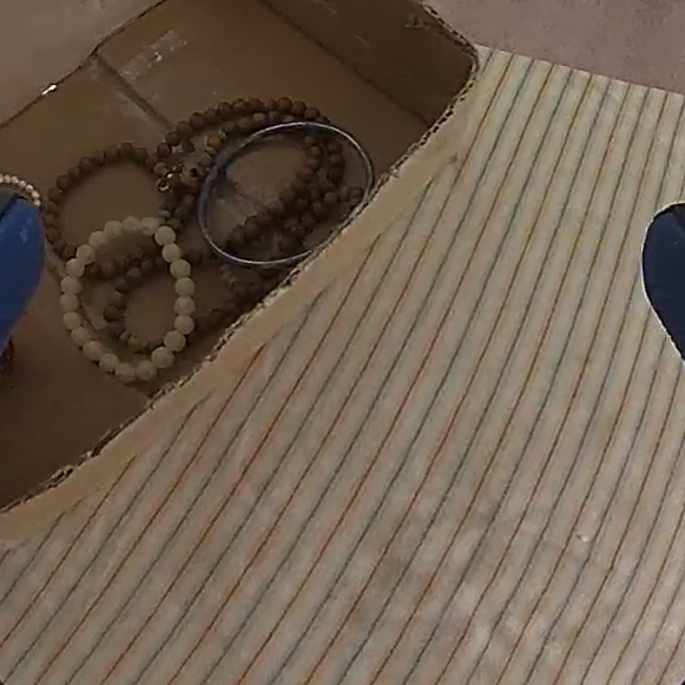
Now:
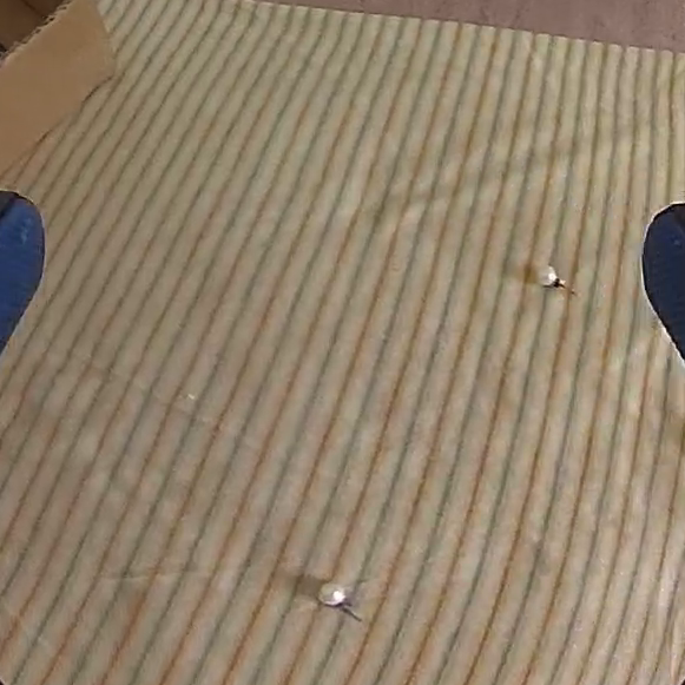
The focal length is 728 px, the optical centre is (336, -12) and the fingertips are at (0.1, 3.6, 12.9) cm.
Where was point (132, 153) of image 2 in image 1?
[496, 256]
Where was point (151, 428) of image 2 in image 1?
[540, 575]
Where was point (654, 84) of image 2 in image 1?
out of view
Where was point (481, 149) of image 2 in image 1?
out of view
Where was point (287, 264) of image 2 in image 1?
[675, 389]
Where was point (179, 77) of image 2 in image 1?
[536, 163]
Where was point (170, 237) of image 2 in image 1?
[552, 360]
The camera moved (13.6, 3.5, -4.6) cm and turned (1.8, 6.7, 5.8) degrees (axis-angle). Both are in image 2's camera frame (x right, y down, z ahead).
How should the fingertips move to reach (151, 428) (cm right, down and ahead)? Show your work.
In image 1: (540, 575)
Lens distortion: too large to triangulate
Estimated depth ≈ 22.6 cm
Right of the camera ≈ -6.8 cm
Down from the camera ≈ 16.2 cm
Offset = (right, down, depth) - fingertips = (-6.8, 16.2, 22.6) - (0.1, 3.6, 12.9) = (-6.9, 12.6, 9.7) cm
Would the fingertips close on that exact spot? no
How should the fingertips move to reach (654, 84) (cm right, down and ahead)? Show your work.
In image 1: out of view, so can't triangulate
Estimated depth ≈ 33.6 cm
Right of the camera ≈ 15.9 cm
Down from the camera ≈ 4.8 cm
Offset = (right, down, depth) - fingertips = (15.9, 4.8, 33.6) - (0.1, 3.6, 12.9) = (15.8, 1.2, 20.7) cm
Would the fingertips close on that exact spot? no
